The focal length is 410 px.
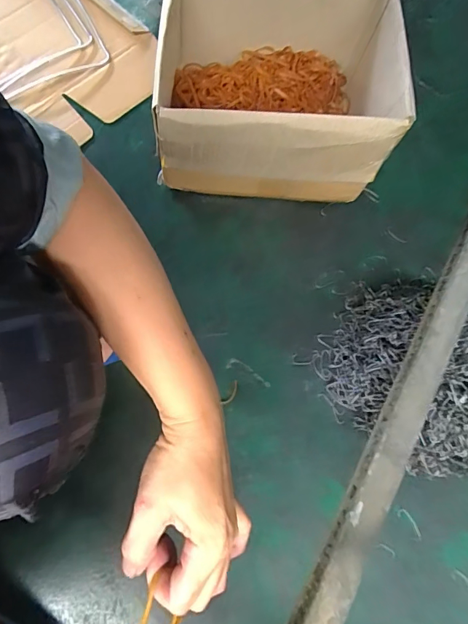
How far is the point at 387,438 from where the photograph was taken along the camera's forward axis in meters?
0.445

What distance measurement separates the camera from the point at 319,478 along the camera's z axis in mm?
588

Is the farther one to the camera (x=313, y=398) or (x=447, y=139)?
(x=447, y=139)

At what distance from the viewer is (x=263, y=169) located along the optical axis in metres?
0.558

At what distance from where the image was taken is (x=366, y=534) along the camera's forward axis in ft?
1.389

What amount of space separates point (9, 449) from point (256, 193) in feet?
1.762

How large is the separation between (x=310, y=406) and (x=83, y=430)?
43.2 cm

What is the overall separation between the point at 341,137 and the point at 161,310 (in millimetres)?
347

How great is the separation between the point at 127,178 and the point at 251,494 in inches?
19.15

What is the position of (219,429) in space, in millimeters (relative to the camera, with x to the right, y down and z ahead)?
(-11, 78, 303)

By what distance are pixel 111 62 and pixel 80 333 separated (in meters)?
0.671

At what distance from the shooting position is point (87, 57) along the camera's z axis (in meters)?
0.682

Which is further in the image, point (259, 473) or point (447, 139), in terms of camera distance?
point (447, 139)

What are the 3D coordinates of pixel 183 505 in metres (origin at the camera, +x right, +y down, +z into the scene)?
(-0.033, 0.117, 0.277)

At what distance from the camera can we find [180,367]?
0.296 metres

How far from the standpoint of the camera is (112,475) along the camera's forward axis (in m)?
0.557

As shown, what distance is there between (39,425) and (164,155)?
0.439 meters

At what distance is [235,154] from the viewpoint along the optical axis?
0.526 m

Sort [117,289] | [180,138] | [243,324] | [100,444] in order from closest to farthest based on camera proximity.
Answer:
[117,289] < [180,138] < [100,444] < [243,324]

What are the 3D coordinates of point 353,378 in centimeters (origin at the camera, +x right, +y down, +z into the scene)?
(15.3, 8.1, 58.8)

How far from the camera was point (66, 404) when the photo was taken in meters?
0.200

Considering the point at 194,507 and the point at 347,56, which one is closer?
the point at 194,507

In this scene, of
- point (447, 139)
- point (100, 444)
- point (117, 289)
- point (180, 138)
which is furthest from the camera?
point (447, 139)
